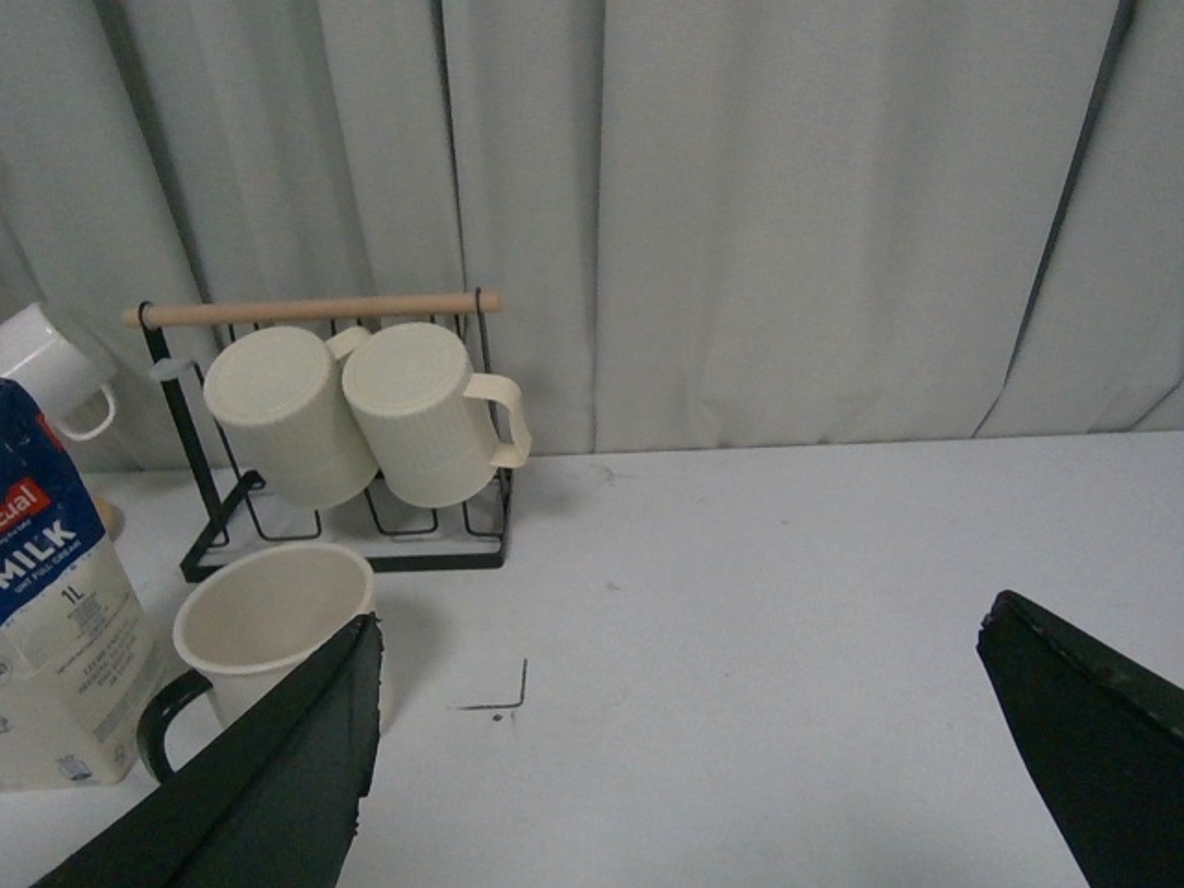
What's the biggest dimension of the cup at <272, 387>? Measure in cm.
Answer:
11.6cm
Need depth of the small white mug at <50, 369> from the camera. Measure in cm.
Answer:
47.1cm
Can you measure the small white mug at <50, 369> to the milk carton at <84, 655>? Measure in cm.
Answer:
22.3cm
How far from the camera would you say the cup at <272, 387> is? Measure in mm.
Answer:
415mm
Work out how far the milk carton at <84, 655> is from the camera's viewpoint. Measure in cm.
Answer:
34.6cm
